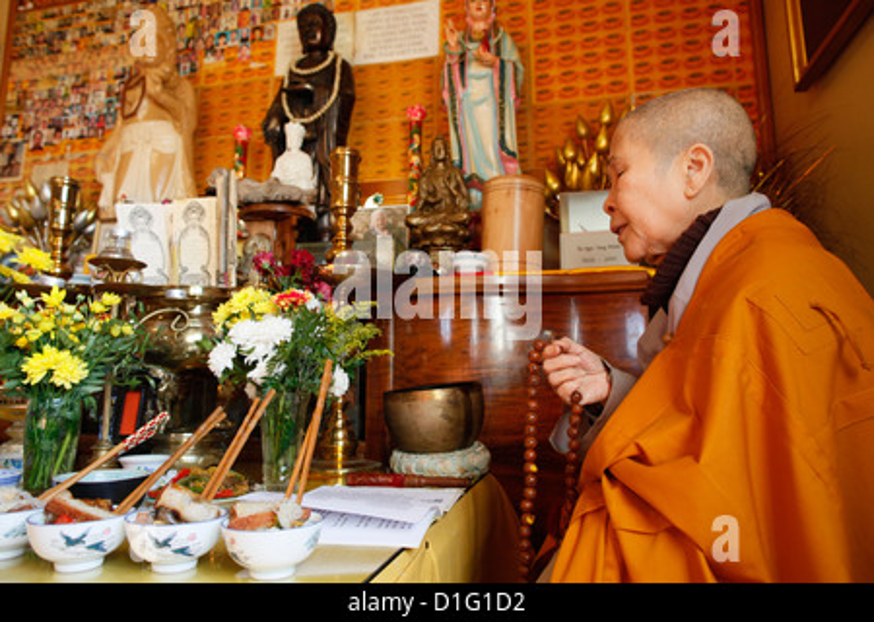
1. is the flower bouquet @ [288, 348] thinner than 4 in across
Format: JSON
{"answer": false}
2. In the real world, how long is the white ceramic bowl @ [272, 549] (inches)? Format: JSON
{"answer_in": 3.4}
